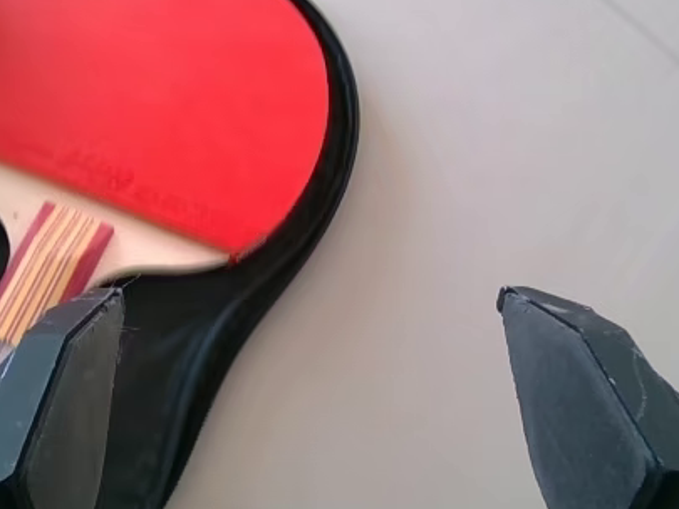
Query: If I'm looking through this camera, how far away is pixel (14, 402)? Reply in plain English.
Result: Pixel (14, 402) sits about 8.1 cm away.
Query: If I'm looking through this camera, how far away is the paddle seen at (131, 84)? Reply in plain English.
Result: The paddle seen at (131, 84) sits about 25.2 cm away.
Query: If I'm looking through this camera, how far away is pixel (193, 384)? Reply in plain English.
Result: Pixel (193, 384) sits about 21.1 cm away.
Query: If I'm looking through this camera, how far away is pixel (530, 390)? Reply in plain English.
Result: Pixel (530, 390) sits about 11.4 cm away.
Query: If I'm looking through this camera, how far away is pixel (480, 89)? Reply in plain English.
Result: Pixel (480, 89) sits about 34.4 cm away.
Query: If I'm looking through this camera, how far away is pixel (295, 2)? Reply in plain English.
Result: Pixel (295, 2) sits about 30.4 cm away.
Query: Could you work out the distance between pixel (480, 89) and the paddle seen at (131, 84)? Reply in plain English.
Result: ~17.8 cm
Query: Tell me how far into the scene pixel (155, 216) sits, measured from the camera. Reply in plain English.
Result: 22.9 cm from the camera.
